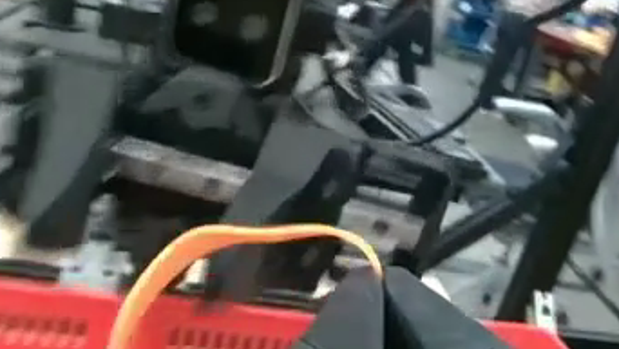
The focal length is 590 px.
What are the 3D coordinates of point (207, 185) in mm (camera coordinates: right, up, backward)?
(-35, -4, -206)

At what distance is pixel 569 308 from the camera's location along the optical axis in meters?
2.507

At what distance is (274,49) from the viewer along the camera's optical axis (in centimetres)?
21.3

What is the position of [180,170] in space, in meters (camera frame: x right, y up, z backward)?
(-0.044, 0.001, -0.204)

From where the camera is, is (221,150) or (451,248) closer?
(221,150)

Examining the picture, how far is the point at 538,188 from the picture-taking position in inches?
20.70

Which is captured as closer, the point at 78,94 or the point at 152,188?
the point at 78,94

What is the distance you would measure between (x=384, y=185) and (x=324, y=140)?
40mm

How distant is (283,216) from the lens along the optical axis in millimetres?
170

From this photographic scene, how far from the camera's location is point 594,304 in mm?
2593

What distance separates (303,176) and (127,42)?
789 mm

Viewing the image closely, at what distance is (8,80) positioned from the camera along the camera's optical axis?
19.9cm

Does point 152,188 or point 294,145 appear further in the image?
point 152,188

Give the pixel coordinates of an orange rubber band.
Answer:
(127, 333)

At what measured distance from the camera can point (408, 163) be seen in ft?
0.720

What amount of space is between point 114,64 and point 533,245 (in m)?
0.469

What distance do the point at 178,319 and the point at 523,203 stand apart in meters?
0.365

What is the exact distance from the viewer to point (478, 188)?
3.120 ft
